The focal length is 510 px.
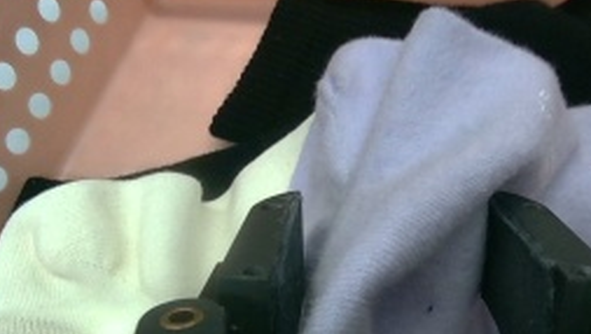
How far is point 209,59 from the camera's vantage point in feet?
0.684

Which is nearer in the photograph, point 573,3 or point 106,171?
point 573,3

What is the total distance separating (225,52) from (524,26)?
11.3cm

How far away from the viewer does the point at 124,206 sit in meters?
0.136

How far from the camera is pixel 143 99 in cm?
20.7

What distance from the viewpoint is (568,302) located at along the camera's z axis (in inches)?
2.54

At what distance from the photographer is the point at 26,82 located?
0.184m

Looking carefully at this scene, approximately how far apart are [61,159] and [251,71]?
0.078 meters

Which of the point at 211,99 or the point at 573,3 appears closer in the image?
the point at 573,3

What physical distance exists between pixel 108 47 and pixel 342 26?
0.311ft

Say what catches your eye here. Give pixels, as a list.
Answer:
- lilac sock (421, 232)

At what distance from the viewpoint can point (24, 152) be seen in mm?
185

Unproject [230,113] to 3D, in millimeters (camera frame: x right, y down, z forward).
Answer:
(-21, -18, 176)

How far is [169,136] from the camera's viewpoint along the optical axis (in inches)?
7.65

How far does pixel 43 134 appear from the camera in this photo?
0.625 feet

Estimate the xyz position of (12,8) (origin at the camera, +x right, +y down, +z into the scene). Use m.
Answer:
(-0.090, -0.051, 0.179)

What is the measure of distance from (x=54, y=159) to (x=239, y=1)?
9.2 cm
